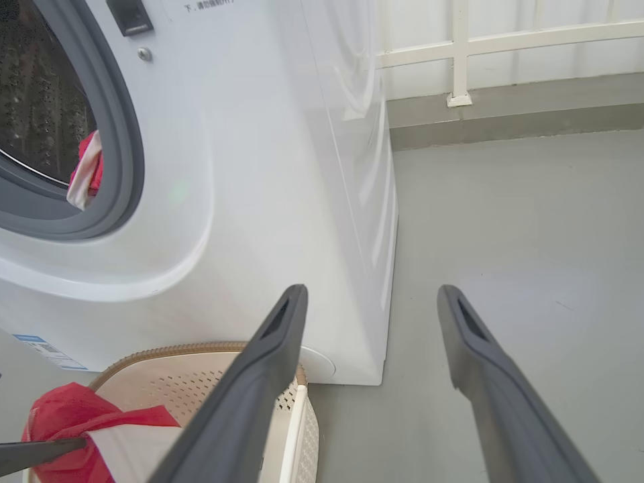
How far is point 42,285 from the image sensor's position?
1.453 feet

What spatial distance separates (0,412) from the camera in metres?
0.63

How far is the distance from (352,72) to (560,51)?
104.4 centimetres

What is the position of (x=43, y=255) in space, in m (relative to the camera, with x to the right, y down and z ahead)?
(-0.330, 0.017, 0.421)

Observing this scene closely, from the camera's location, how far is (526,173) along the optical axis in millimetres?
795

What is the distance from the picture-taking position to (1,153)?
445 millimetres

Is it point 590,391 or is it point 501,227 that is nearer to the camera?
point 590,391

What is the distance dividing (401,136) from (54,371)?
1.04 metres

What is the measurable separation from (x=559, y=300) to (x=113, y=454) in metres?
0.64

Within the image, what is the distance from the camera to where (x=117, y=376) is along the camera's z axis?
44.7 cm

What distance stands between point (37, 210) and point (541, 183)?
3.038ft

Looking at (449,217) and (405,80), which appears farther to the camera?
(405,80)

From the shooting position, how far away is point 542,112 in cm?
88.3

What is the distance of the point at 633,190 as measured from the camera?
64.7 centimetres

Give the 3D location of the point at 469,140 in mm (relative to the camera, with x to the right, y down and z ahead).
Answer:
(450, -311, 984)

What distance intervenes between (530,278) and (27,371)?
3.323 ft

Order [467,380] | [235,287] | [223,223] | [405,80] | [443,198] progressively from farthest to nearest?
1. [405,80]
2. [443,198]
3. [235,287]
4. [223,223]
5. [467,380]

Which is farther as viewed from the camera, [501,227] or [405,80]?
[405,80]

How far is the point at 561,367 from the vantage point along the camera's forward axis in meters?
0.42

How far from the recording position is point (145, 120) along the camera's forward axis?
0.27 meters

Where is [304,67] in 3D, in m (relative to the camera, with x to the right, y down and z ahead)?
(-0.010, -0.112, 0.222)

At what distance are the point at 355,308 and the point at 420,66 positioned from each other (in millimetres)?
1043

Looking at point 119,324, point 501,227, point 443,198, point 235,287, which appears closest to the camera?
point 235,287
